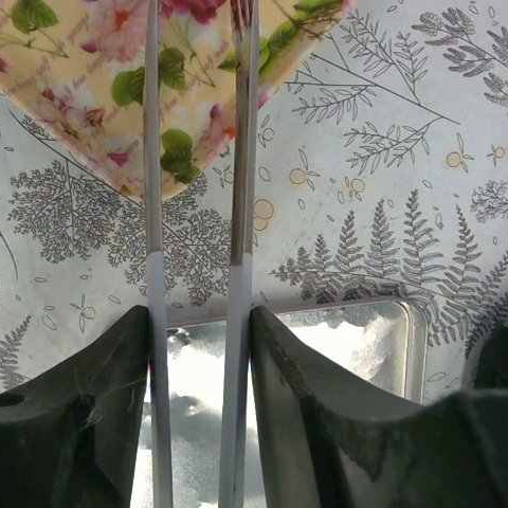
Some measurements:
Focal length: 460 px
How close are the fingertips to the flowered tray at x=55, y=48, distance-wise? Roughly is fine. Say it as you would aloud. five inches
